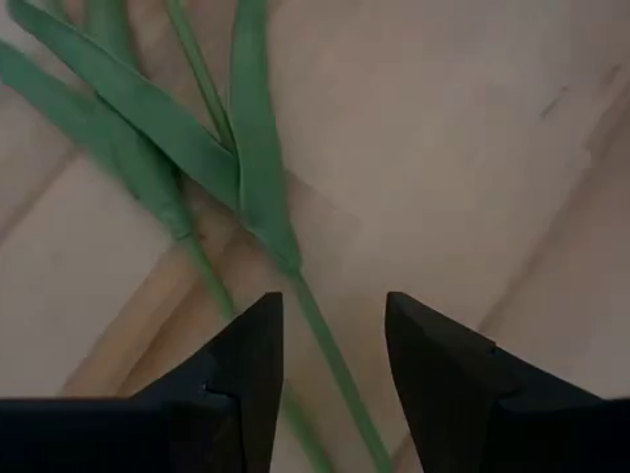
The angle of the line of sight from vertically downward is 7°.
